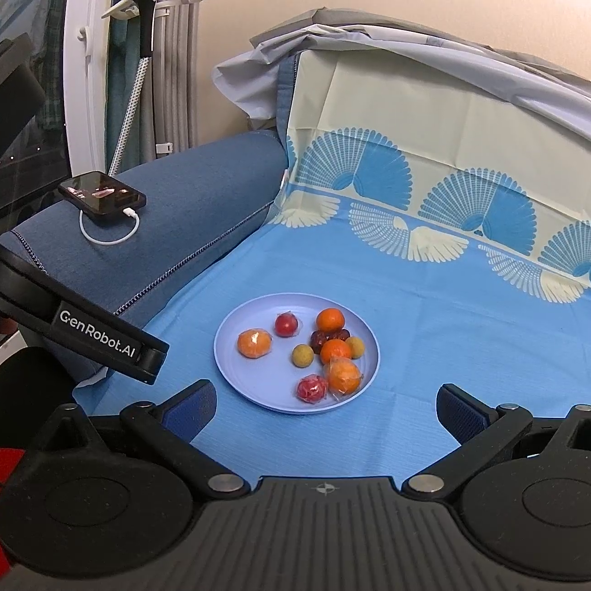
Which way must the blue cloth seen at (452, 321) move to reach the tan round fruit seen at (303, 356), left or right?
left
i want the blue cloth seen at (452, 321) where the red fruit seen at (313, 386) is. how far left/right, up/down and forward/back in camera terms? A rough figure will do.
left by 0.21 m; down by 0.06 m; back by 0.16 m
The gripper's maximum opening is 0.05 m. Is the red fruit seen at (313, 386) too wide to go between the fingers?
no
